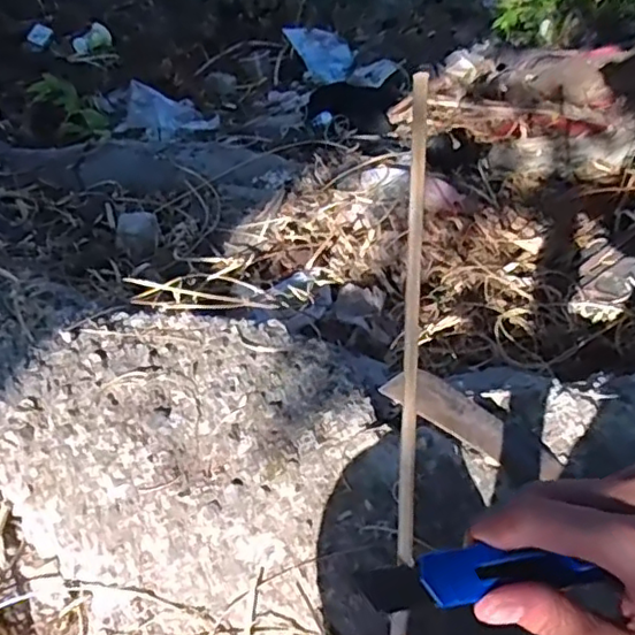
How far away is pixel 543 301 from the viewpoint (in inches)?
40.08

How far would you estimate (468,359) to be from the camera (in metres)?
0.95

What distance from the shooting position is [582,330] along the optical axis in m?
0.98

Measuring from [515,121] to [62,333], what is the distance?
97.0 centimetres

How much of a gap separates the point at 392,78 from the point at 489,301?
32.07 inches

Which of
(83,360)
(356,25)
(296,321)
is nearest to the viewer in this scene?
(83,360)

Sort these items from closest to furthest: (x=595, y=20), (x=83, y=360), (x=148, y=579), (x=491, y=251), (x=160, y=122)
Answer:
(x=148, y=579)
(x=83, y=360)
(x=491, y=251)
(x=160, y=122)
(x=595, y=20)

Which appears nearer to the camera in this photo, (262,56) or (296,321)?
(296,321)

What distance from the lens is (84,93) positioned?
5.686ft

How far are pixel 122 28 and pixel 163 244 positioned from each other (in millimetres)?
1364

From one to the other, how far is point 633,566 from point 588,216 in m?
1.02

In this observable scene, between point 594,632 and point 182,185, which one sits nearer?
point 594,632

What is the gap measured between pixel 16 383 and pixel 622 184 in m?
0.94

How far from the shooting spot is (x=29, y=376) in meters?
0.77

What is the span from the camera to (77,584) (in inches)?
27.69

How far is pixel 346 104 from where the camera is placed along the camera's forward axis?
1472 millimetres

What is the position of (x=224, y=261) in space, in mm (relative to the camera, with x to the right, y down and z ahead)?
(-151, -91, 1093)

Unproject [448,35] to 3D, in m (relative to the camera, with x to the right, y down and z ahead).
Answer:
(0.490, -1.060, 2.534)

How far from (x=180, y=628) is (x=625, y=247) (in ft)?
2.76

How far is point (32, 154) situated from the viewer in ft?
4.35

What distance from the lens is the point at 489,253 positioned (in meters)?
1.15

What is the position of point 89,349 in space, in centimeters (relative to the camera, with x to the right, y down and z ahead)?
(-27.6, 3.8, 80.6)

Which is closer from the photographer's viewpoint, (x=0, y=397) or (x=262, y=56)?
(x=0, y=397)
